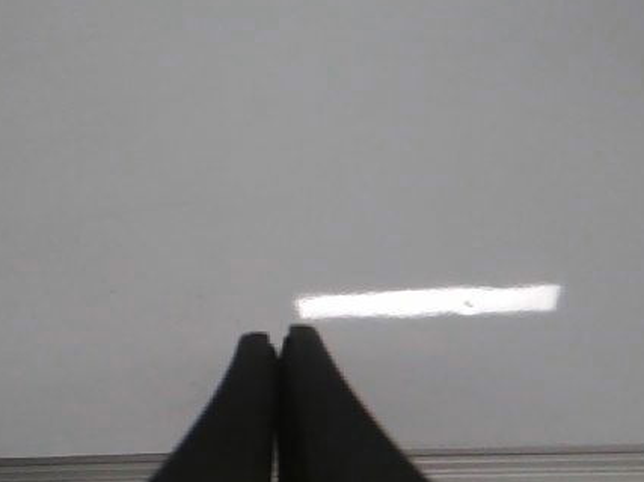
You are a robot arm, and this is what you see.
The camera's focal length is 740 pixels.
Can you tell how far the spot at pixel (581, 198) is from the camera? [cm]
The depth of the spot at pixel (581, 198) is 26.3 cm.

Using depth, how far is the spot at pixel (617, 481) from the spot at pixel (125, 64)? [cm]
In the real scene, the spot at pixel (617, 481) and the spot at pixel (125, 64) are separated by 22.8 cm, point to point.

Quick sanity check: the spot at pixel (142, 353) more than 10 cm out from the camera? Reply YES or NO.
YES

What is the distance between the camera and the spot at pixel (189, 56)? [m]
Relative to the camera, the spot at pixel (189, 56) sits at a depth of 0.280 m.

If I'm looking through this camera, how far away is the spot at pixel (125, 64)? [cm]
From the lens, the spot at pixel (125, 64) is about 28.2 cm away.

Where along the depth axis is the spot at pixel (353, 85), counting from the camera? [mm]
In camera coordinates, the spot at pixel (353, 85) has a depth of 273 mm.

